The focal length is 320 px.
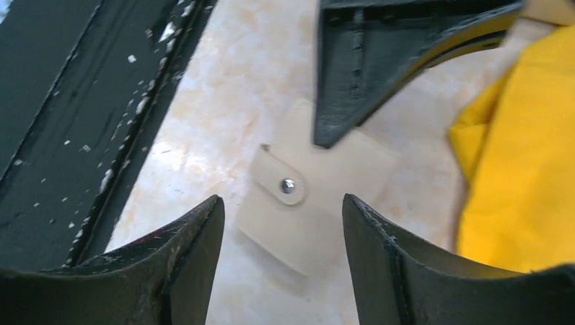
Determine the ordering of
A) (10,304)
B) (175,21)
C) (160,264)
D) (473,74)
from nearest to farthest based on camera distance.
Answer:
1. (10,304)
2. (160,264)
3. (175,21)
4. (473,74)

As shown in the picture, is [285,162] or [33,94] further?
[33,94]

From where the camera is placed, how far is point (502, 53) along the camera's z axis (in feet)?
1.07

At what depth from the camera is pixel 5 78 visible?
229mm

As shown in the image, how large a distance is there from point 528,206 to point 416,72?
172 mm

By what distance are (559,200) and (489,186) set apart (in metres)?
0.05

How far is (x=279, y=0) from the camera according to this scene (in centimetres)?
28.8

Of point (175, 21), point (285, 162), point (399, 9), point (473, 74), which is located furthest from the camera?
point (473, 74)

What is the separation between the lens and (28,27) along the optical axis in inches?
9.34

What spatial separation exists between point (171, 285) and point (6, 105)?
0.776 ft

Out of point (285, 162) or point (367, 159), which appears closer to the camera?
point (367, 159)

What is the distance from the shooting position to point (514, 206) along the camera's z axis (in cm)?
26.3

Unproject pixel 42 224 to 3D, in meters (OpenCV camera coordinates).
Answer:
(-0.171, 0.043, 0.221)

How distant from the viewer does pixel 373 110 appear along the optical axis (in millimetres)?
184

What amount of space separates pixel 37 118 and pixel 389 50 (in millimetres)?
247

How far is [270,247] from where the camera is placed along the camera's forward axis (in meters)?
0.22

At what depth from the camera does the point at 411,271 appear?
0.07m

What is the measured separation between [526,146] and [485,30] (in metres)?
0.15

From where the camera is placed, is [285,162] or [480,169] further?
[480,169]

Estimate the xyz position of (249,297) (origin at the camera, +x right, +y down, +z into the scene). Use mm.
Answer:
(-29, 103, 241)

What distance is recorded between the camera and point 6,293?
38 millimetres

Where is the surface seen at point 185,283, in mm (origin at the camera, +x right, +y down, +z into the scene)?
(-29, 34, 90)

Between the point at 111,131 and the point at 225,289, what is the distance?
0.15 metres
